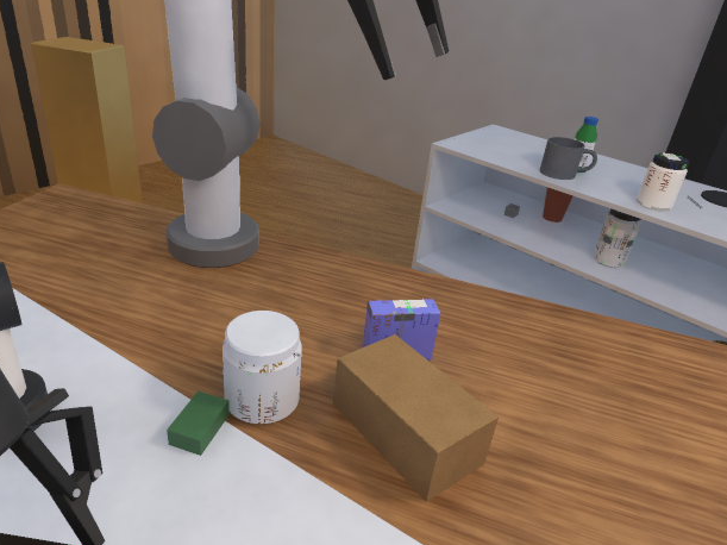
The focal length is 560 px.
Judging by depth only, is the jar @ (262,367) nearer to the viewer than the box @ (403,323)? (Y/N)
Y.
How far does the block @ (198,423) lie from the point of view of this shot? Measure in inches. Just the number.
21.4
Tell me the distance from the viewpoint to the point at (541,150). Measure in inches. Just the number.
60.6
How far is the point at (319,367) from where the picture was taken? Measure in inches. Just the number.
26.2
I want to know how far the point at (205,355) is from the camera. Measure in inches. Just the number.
26.1
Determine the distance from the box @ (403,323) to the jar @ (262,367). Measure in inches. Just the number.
7.5
